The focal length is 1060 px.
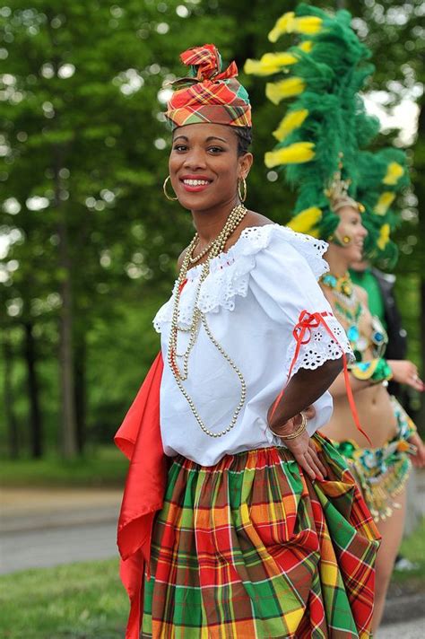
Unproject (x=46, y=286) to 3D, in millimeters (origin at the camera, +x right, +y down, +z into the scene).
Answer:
(-3194, -628, 20328)

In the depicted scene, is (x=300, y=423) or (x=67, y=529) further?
(x=67, y=529)

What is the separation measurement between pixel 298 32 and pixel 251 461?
2.49 meters

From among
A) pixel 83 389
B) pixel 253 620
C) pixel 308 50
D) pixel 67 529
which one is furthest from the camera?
pixel 83 389

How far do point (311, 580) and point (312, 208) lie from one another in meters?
2.11

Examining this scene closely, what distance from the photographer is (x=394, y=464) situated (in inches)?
181

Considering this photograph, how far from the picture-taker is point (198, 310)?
2926 millimetres

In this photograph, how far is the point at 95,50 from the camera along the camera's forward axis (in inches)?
645

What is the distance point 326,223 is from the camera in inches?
180

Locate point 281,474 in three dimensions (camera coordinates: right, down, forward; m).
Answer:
(0.19, 0.41, 2.84)

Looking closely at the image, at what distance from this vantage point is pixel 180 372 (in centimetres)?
296

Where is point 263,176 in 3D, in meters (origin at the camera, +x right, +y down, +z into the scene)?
(0.90, -2.54, 18.77)

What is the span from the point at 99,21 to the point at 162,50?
1111 mm

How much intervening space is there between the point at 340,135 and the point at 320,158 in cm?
14

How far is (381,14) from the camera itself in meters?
20.8

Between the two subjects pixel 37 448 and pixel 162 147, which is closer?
pixel 162 147

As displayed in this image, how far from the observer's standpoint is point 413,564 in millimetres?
7160

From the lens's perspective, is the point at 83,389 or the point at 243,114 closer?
the point at 243,114

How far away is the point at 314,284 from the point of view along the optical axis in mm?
2760

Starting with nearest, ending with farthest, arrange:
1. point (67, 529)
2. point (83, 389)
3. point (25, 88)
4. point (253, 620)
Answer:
point (253, 620), point (67, 529), point (25, 88), point (83, 389)

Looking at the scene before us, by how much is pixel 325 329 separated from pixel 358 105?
2.29 m

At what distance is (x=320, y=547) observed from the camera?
285cm

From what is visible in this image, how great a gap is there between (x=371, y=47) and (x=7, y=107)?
7.37 metres
